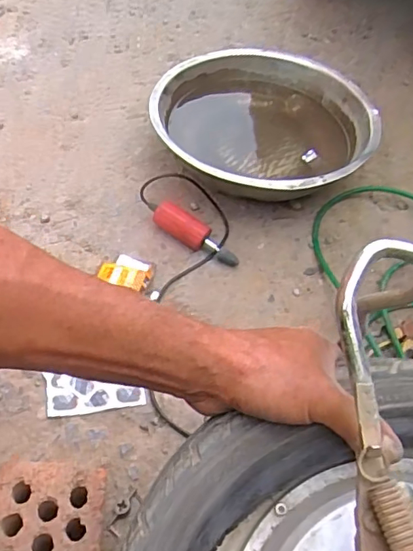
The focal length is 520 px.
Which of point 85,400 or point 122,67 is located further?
point 122,67

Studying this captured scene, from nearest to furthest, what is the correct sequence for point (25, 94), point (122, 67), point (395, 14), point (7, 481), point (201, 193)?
point (7, 481) → point (201, 193) → point (25, 94) → point (122, 67) → point (395, 14)

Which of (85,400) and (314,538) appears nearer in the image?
(314,538)

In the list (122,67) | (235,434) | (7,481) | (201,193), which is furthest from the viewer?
(122,67)

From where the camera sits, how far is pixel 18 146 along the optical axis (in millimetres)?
922

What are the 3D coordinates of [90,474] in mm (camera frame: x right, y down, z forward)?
(-119, 202, 520)

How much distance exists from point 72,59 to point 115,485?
911mm

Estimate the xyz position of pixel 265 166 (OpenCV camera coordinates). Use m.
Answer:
(0.104, -0.194, 0.934)

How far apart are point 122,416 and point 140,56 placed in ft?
2.784

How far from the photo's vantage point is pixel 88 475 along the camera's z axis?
0.520 m

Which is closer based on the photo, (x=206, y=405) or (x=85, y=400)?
(x=206, y=405)

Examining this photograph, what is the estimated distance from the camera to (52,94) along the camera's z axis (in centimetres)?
102.3

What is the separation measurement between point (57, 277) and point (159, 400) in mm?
418

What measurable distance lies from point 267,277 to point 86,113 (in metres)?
0.494

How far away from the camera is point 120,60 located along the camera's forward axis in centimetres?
114.4

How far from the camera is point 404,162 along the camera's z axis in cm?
107.1

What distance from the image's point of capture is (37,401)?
64.7 centimetres

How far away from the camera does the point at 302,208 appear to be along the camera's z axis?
93.1cm

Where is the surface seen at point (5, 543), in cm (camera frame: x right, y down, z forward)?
(-18.9, 25.2, 47.5)

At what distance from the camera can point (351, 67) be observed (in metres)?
1.309

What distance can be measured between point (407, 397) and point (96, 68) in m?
1.006

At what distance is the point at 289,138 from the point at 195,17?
1.800 ft

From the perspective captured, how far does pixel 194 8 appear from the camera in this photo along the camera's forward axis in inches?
52.67
